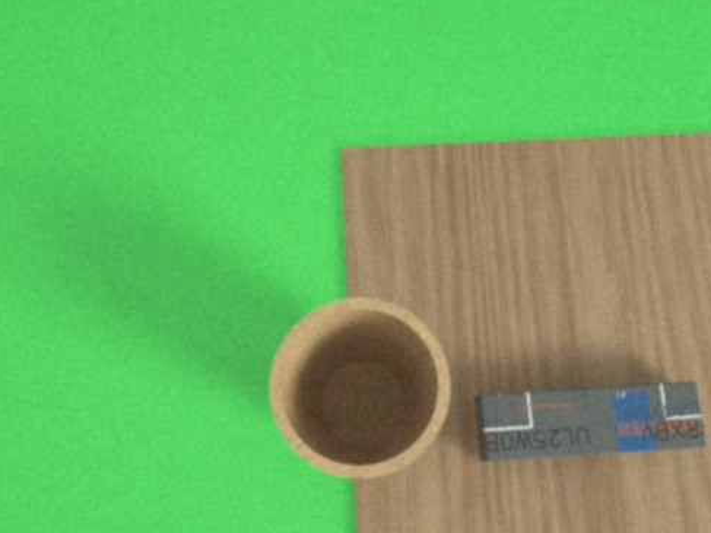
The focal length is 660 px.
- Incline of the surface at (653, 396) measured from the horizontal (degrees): 0
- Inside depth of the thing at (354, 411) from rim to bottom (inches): 3
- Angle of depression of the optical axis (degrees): 73
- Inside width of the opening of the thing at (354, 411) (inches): 2
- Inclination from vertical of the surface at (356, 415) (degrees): 90
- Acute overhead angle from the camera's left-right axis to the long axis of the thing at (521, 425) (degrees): 3
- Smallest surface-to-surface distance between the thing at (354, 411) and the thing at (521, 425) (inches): 1
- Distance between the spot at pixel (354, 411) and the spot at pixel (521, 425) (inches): 3
